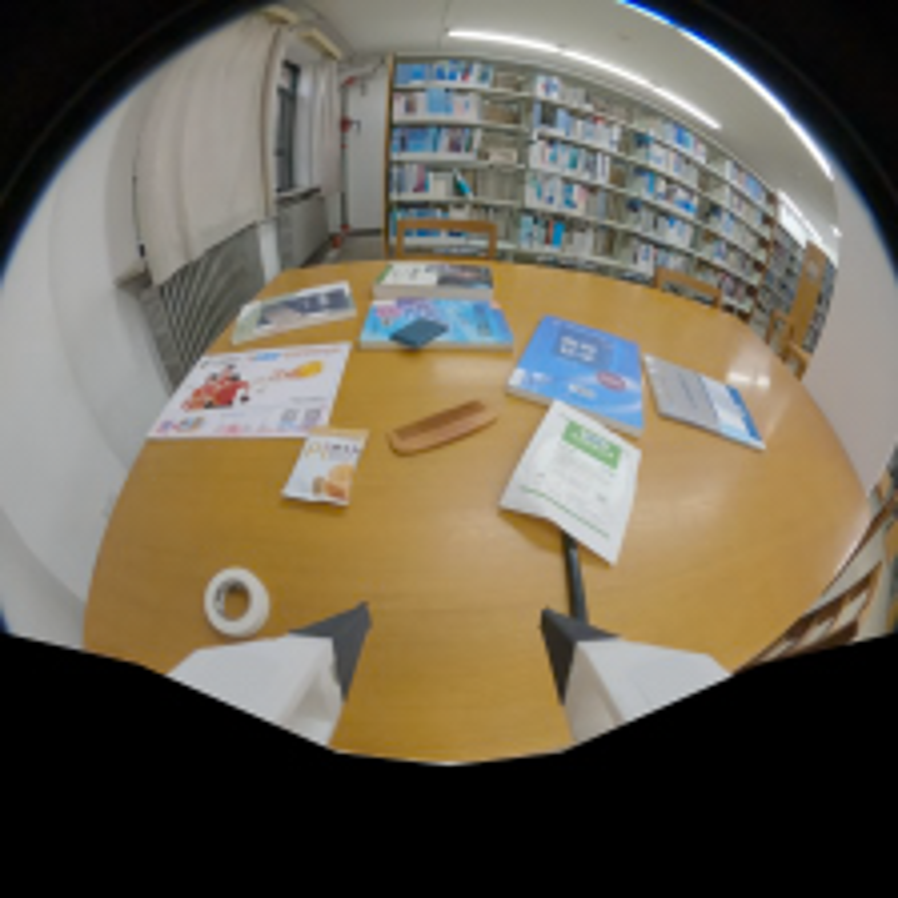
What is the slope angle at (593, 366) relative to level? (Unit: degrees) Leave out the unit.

0

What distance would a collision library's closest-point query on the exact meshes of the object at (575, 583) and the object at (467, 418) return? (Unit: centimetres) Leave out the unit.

16.0

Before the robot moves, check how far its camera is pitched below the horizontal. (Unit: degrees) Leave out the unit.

46

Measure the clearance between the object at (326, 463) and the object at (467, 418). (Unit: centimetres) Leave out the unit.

2.9

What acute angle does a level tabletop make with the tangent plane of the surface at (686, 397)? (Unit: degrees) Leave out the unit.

0

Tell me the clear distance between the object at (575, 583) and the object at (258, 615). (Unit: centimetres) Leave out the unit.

26.4

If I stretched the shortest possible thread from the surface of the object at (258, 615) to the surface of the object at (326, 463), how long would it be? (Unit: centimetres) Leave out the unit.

9.5

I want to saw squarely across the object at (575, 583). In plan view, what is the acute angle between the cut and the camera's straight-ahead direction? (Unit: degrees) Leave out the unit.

89

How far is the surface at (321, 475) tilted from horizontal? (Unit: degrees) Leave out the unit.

2

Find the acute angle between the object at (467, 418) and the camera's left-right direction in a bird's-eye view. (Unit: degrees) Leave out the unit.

31

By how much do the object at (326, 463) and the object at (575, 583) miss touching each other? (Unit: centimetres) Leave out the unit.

21.3

